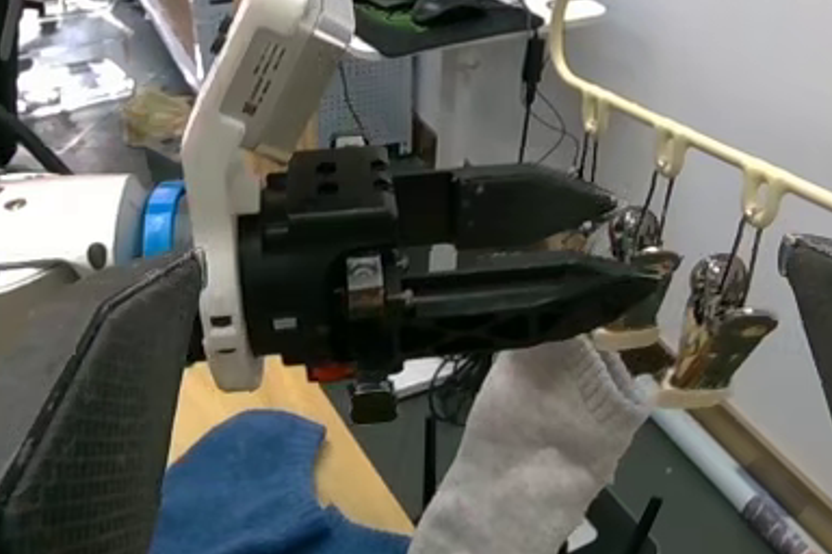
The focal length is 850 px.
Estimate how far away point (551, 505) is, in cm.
29.7
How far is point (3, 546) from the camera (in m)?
0.061
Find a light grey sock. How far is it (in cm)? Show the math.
Position in the image: (560, 410)
Edge pixels: (447, 477), (560, 542)
Size in the image = sqrt((560 - 447)**2 + (542 - 477)**2) = 130 px
Real size ~ 4.7 cm
Depth = focal length * real size / size in the image = 850 * 4.7 / 130 = 30.7 cm
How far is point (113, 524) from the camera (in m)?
0.077
